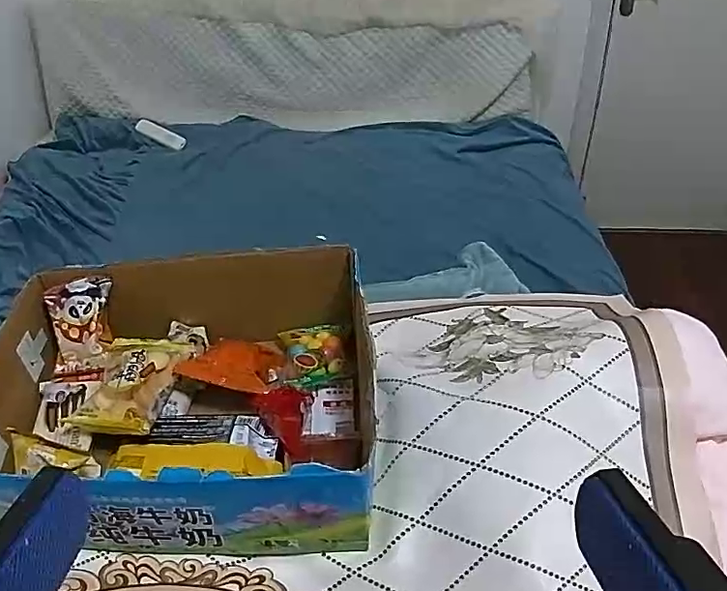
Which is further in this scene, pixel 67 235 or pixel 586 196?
pixel 586 196

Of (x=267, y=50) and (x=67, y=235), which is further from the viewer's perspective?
(x=267, y=50)

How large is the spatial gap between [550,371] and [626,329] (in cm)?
9.4

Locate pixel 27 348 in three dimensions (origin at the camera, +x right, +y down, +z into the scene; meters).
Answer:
(-0.330, 0.053, 0.523)

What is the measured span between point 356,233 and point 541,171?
534mm

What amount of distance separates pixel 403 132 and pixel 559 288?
2.349 ft

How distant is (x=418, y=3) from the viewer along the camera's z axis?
1.511 meters

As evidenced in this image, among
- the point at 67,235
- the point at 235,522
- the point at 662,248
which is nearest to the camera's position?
the point at 235,522

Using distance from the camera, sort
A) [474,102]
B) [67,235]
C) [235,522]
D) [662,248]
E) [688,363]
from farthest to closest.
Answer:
1. [662,248]
2. [474,102]
3. [67,235]
4. [688,363]
5. [235,522]

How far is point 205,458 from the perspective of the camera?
17.70 inches

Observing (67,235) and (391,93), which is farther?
(391,93)

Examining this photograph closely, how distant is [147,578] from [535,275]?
960 mm

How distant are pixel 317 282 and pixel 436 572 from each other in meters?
0.287

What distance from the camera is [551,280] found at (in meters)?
1.161

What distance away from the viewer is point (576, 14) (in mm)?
1600

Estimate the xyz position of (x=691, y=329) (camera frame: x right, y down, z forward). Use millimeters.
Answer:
(317, 32, 515)

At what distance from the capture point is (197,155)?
5.042ft

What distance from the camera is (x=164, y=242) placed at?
1.280 meters

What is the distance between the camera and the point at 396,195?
1.405m

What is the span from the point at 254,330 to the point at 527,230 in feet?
2.803

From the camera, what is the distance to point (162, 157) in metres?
1.532

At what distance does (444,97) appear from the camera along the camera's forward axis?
65.19 inches

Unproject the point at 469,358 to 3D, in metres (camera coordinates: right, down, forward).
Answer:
(0.097, 0.057, 0.541)
